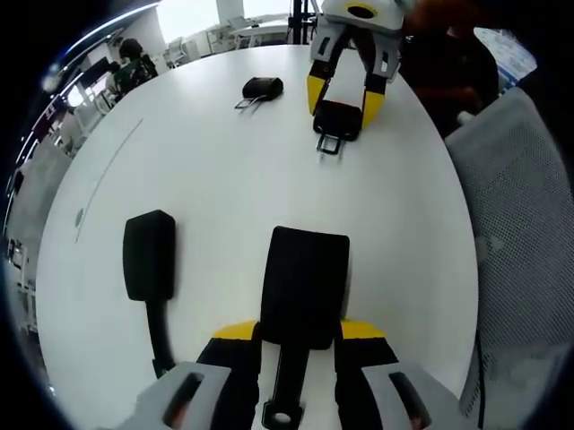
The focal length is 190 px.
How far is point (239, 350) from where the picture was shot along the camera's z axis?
6.7 cm

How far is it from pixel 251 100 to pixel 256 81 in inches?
1.26

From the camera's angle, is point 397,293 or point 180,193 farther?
point 180,193

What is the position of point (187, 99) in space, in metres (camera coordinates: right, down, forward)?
(-0.204, -0.246, 0.256)

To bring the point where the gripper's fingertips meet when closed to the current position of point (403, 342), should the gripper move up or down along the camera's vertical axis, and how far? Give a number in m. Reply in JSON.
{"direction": "down", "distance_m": 0.030}

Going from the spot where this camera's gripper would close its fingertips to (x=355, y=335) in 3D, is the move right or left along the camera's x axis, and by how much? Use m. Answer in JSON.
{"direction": "right", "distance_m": 0.026}

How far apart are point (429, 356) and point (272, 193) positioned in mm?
201

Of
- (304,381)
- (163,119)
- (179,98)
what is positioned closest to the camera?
(304,381)

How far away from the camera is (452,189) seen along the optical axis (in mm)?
162

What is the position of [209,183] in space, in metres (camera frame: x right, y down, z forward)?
(-0.085, -0.046, 0.171)

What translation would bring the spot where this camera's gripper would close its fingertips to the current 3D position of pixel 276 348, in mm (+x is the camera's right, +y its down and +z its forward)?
(-17, 26, 1)

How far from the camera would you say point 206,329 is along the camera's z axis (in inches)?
4.76

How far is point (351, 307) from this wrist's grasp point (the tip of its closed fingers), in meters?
0.04

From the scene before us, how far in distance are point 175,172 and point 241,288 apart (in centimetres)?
15.5

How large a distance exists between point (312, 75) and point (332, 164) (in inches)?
4.23

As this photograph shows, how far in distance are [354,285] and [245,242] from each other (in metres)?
0.09

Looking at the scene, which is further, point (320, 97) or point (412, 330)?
point (320, 97)

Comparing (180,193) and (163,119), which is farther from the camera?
(163,119)

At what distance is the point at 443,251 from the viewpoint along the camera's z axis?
0.448ft

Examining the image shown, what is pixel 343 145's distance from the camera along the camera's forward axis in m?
0.18

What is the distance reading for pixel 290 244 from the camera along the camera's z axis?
0.11 meters

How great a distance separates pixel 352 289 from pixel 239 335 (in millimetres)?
85

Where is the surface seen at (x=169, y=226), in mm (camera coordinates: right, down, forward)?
(-109, -3, 140)

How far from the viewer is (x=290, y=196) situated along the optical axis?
0.528 ft

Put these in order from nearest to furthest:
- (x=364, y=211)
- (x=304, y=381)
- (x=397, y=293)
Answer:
(x=304, y=381)
(x=397, y=293)
(x=364, y=211)

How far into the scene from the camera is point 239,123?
206 mm

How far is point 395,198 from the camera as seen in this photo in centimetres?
15.8
